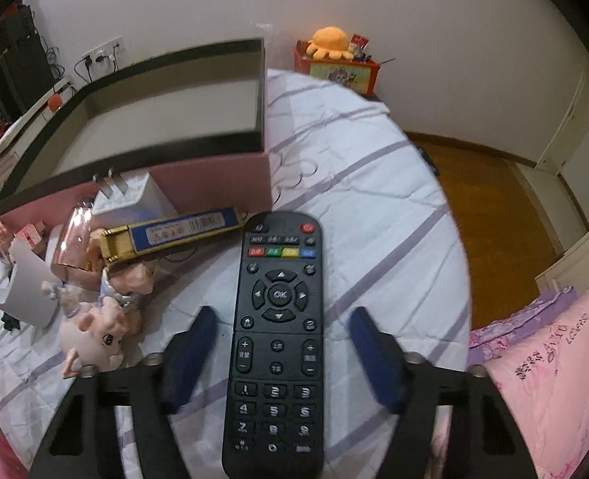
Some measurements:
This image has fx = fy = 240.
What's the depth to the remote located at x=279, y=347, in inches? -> That's 4 inches.
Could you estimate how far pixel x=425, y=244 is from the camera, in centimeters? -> Somewhere near 14 centimeters.
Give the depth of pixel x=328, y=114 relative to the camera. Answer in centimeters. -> 22 centimeters from the camera.
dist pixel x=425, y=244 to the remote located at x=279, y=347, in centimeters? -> That's roughly 11 centimeters.
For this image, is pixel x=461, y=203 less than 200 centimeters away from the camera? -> Yep
